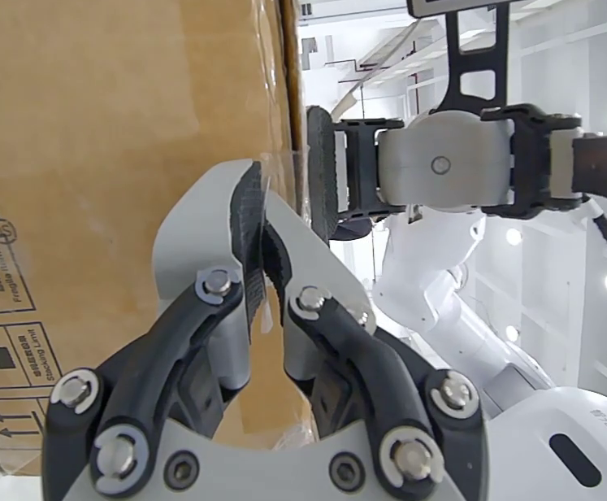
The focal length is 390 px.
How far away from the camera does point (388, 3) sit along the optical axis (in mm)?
6527

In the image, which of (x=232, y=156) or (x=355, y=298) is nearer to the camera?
(x=355, y=298)

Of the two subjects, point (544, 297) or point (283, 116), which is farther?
point (544, 297)

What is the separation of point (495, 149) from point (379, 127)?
0.052m

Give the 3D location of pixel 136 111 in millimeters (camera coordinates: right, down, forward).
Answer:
(-51, -42, 112)

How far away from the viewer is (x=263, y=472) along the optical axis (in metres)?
0.070

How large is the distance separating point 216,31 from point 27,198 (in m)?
0.085

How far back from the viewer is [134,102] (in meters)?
0.110

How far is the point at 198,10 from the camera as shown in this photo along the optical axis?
3.95 inches

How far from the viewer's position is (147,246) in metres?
0.134

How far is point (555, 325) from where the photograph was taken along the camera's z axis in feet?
22.530

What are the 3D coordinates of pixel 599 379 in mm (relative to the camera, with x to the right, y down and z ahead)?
(4453, 1932, 6353)

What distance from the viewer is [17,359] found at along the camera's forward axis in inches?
6.03

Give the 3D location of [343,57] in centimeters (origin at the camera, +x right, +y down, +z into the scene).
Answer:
(87.2, -407.5, 793.2)

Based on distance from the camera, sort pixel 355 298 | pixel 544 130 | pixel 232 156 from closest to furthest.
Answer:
pixel 355 298 → pixel 232 156 → pixel 544 130

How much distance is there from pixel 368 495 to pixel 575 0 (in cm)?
745.5

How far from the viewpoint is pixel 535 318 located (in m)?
7.220

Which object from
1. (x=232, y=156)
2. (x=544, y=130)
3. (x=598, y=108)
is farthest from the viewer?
(x=598, y=108)

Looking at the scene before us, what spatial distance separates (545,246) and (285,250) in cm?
776.4

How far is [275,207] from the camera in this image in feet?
0.364

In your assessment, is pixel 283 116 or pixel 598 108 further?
pixel 598 108

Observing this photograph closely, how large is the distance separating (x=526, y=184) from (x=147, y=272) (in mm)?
158

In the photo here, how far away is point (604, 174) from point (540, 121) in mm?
39
